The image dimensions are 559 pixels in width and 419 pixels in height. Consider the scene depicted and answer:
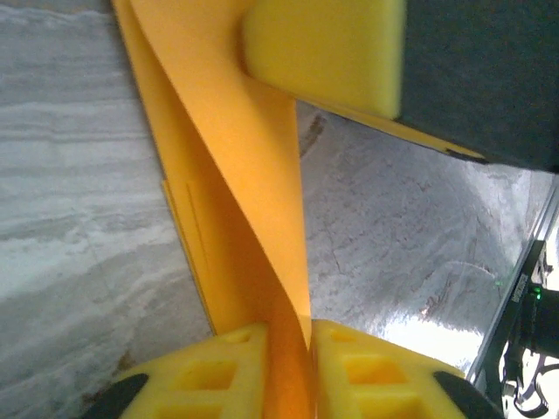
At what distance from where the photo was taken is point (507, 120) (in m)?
0.07

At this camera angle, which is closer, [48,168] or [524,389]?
[48,168]

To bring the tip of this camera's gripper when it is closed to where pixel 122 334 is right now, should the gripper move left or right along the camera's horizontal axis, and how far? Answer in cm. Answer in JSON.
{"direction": "left", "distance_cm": 3.5}

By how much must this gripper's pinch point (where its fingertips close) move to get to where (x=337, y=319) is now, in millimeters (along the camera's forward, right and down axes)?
(32, 18, 5)

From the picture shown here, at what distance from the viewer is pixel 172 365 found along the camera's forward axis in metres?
0.07

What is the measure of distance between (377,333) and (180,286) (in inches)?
3.88

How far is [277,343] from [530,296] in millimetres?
319

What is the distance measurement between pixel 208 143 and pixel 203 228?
20mm

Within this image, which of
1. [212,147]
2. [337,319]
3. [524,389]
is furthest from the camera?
[524,389]

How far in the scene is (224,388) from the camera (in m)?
0.07

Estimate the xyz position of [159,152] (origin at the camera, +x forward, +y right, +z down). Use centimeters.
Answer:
(7.4, -2.7, -1.3)

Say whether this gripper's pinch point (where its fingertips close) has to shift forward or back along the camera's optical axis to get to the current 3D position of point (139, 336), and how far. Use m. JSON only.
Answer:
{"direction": "back", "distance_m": 0.019}

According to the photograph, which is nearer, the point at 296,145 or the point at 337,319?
the point at 296,145

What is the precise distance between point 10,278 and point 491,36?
3.71 inches

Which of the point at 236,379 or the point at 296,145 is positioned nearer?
the point at 236,379

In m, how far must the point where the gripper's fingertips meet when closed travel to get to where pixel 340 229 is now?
0.05

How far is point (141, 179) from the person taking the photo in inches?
2.89

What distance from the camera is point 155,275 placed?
3.00 inches

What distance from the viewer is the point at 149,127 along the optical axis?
74 millimetres

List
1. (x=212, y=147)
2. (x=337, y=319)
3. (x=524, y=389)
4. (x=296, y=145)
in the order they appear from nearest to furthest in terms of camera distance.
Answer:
(x=212, y=147) < (x=296, y=145) < (x=337, y=319) < (x=524, y=389)

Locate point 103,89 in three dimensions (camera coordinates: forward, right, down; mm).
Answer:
(67, -36, -24)

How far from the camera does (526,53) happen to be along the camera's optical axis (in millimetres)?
62

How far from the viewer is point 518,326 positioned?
0.30 m

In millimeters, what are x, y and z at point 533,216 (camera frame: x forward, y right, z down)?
(373, 275, 7)

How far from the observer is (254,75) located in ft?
0.27

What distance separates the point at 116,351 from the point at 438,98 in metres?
0.08

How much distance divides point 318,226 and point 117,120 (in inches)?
2.71
